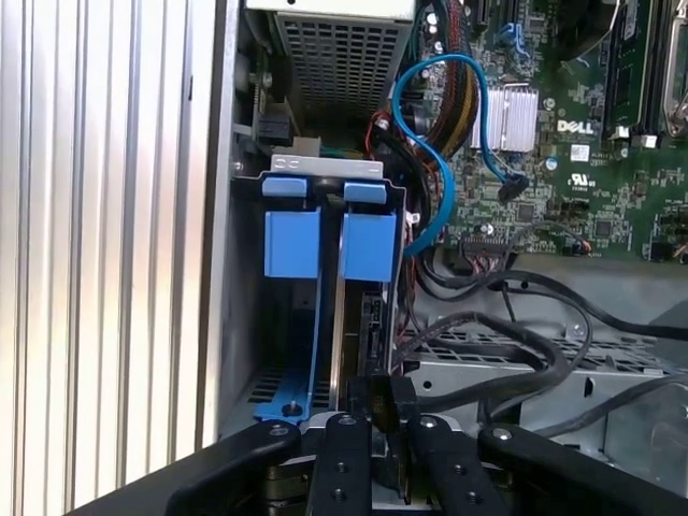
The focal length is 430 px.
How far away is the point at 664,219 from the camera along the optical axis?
303 millimetres

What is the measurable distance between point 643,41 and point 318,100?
0.218 m

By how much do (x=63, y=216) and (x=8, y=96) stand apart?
97 mm

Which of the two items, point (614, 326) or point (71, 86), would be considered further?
point (71, 86)

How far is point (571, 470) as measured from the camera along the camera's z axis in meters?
0.088

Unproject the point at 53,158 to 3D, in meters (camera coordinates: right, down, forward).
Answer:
(-0.221, -0.079, 0.318)

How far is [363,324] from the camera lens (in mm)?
176

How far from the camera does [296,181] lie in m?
0.164

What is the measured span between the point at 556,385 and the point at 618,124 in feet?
0.605

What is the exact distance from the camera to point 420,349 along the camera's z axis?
0.249 meters

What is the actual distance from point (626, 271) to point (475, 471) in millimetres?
299

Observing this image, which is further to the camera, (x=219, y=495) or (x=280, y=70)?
(x=280, y=70)

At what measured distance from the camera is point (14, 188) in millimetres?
319

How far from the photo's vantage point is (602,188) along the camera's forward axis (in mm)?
303

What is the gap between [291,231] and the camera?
0.552 feet

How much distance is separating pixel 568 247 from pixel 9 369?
1.424 feet

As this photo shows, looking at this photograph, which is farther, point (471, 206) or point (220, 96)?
point (471, 206)

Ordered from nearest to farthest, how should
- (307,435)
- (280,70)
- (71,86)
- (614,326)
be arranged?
(307,435) < (280,70) < (614,326) < (71,86)

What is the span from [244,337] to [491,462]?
14.8 cm

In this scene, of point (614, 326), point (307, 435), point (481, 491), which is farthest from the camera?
point (614, 326)

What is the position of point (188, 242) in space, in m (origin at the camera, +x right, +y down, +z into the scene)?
(-0.120, -0.016, 0.325)

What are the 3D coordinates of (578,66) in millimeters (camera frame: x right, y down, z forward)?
(165, -139, 296)

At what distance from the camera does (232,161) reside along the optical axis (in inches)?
6.50
